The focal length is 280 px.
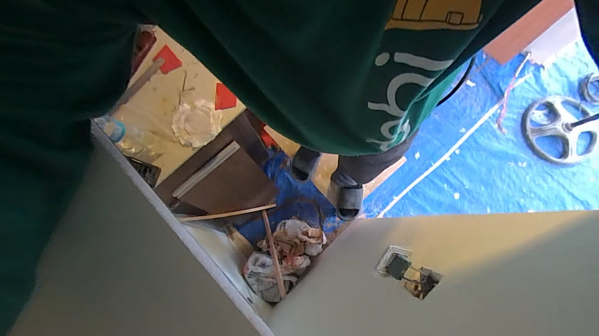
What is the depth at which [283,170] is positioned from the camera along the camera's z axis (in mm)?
1942

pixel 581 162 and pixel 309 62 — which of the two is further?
pixel 581 162

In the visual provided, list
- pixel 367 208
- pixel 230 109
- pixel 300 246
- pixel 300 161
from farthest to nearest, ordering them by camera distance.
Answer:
pixel 367 208 → pixel 300 246 → pixel 300 161 → pixel 230 109

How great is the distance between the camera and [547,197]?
185.6 centimetres

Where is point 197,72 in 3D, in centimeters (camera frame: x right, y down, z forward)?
(-40.3, -37.8, 110.8)

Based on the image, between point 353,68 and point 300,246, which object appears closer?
point 353,68

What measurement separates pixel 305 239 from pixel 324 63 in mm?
1415

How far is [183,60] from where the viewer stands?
110.9 cm

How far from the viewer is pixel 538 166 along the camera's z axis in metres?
1.908

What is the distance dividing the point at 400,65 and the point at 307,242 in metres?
1.407

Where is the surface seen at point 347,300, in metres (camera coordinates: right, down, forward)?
(0.217, 0.598, 1.261)

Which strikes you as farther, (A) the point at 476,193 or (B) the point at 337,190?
(A) the point at 476,193

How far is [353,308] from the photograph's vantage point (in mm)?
1214

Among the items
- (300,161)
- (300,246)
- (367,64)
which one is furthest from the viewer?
(300,246)

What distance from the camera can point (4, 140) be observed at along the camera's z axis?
149 mm

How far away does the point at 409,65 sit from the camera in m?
0.240

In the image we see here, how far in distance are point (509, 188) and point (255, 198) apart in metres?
1.679

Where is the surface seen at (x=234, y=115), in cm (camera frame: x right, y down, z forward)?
(-24.8, -20.1, 107.3)

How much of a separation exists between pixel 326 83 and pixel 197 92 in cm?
93.5

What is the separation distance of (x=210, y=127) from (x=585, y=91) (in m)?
2.596

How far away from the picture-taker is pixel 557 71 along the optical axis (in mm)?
2090

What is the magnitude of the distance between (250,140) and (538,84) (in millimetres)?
2182

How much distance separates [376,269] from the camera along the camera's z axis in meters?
0.490
